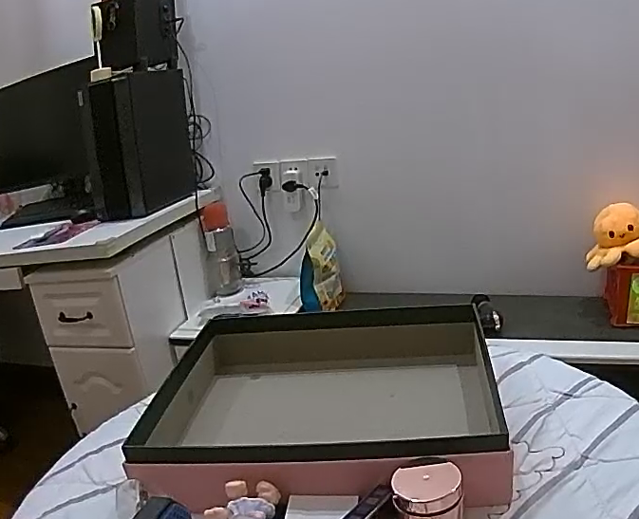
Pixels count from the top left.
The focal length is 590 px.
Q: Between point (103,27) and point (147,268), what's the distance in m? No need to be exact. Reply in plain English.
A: The real-world distance between point (103,27) and point (147,268) is approximately 0.6 meters.
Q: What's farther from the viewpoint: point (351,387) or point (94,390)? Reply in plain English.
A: Between point (351,387) and point (94,390), the object deeper in the scene is point (94,390).
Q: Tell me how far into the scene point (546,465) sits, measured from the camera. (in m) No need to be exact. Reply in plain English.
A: Along the camera's viewing axis, point (546,465) is 0.4 meters out.
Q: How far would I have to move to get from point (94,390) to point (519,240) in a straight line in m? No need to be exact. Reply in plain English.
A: Straight-line distance, point (94,390) to point (519,240): 1.2 meters.
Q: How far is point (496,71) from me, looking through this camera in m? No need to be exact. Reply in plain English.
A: In this image, the depth of point (496,71) is roughly 1.4 meters.
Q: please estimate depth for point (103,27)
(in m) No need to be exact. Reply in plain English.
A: Seen from the camera, point (103,27) lies at a depth of 1.4 meters.
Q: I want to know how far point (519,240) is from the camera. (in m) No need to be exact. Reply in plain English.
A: Point (519,240) lies at roughly 1.5 meters from the camera.
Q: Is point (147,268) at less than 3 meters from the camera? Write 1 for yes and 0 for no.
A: 1
